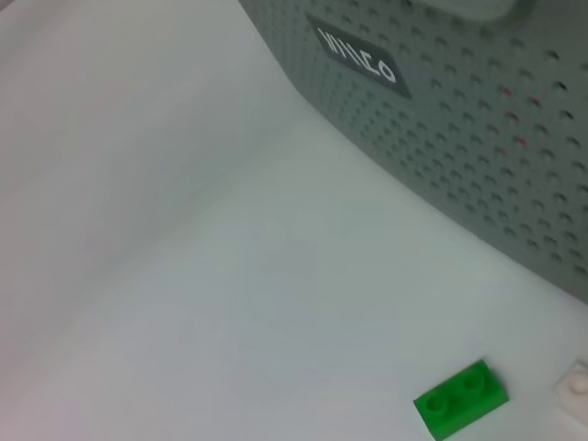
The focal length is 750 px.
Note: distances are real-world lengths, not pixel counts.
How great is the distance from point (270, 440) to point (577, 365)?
0.125 meters

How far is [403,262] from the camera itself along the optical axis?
33.3 cm

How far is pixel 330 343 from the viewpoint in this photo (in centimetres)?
32.6

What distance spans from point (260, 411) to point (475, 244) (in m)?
0.116

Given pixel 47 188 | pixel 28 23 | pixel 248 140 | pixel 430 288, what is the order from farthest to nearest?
pixel 28 23
pixel 47 188
pixel 248 140
pixel 430 288

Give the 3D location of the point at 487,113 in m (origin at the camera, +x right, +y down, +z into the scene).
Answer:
(0.056, -0.031, 0.217)

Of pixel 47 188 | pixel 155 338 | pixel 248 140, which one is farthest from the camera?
pixel 47 188

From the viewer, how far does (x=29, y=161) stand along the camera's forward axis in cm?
51.9

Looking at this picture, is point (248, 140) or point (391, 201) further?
point (248, 140)

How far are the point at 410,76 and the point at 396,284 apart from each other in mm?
115

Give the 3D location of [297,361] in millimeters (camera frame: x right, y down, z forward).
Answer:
(1, 62, 328)

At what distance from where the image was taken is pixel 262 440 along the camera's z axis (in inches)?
12.35

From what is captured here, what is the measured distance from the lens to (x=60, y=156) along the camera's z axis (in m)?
0.506

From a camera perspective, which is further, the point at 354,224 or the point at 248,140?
the point at 248,140

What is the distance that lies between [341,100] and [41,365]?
21.1 cm

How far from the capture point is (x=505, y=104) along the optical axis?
0.671 ft

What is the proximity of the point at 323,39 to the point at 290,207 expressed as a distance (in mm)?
117

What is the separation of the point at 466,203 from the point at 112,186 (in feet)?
0.817

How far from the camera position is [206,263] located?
1.272 feet

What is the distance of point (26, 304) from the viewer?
0.433 m

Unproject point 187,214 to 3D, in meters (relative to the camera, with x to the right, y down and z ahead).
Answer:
(-0.058, -0.003, 0.416)

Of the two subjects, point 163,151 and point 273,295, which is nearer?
point 273,295

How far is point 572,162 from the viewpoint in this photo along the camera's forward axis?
20.1 centimetres
